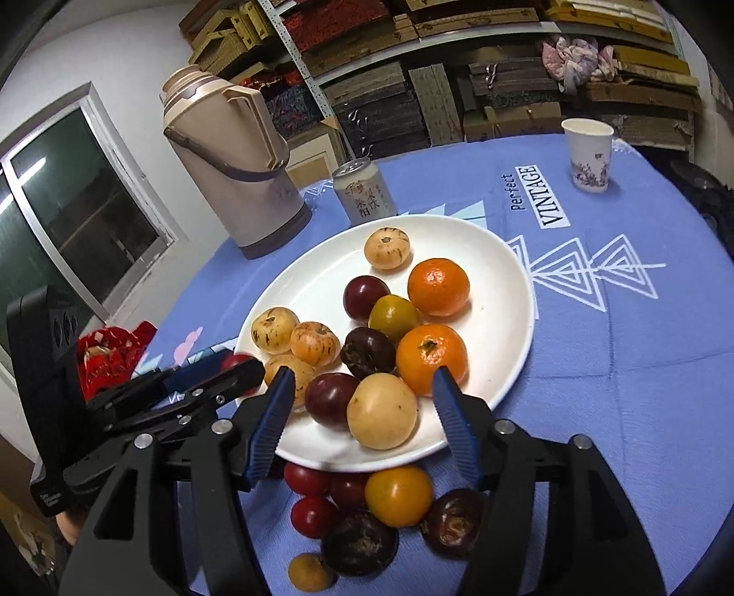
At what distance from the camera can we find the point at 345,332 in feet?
0.821

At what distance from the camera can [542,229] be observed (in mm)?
245

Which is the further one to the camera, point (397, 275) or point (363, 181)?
point (363, 181)

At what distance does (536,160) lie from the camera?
340 mm

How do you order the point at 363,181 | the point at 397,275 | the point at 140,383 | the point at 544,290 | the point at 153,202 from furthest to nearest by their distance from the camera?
the point at 153,202 > the point at 363,181 > the point at 397,275 > the point at 544,290 > the point at 140,383

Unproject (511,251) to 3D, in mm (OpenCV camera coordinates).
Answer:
(116, -39, 196)

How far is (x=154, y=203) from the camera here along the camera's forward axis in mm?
1087

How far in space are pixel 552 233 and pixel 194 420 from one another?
0.326 meters

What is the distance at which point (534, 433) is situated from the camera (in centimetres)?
13.3

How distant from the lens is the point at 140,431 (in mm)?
96

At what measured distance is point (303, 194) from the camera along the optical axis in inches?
23.38

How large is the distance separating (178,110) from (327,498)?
0.517 m

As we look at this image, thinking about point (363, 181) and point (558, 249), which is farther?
point (363, 181)

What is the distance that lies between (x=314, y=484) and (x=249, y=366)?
8.4 centimetres

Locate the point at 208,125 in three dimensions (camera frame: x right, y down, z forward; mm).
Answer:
(-236, -271, 322)

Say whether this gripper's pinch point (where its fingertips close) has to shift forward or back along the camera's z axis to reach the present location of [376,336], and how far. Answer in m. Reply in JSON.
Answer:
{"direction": "forward", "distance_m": 0.051}

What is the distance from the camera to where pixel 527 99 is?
0.791 meters

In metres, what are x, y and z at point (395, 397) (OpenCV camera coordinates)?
(0.018, 0.052, 0.146)

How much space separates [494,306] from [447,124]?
1211 millimetres

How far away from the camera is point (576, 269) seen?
7.68 inches

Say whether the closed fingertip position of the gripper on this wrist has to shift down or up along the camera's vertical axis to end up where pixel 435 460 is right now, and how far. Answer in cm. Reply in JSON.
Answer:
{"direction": "down", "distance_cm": 6.1}

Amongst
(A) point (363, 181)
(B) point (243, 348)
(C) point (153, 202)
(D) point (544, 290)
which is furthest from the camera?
(C) point (153, 202)

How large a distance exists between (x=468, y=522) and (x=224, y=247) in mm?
671

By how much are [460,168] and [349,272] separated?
0.276 metres

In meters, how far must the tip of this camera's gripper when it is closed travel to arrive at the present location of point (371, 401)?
0.025

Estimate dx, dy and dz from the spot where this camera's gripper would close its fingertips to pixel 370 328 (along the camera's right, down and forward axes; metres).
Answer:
(0.004, -0.019, 0.056)

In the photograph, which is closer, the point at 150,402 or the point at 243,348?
the point at 150,402
